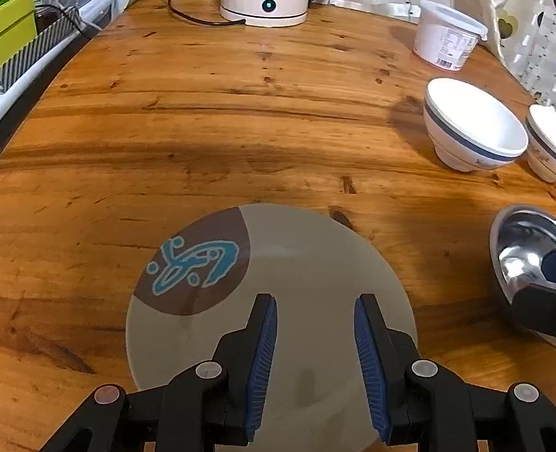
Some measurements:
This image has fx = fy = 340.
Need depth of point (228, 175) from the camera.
Roughly 26.3 centimeters.
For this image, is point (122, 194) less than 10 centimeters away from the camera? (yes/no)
No.
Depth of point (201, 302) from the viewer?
Roughly 17.3 centimeters.
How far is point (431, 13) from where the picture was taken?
Roughly 39.1 centimeters.
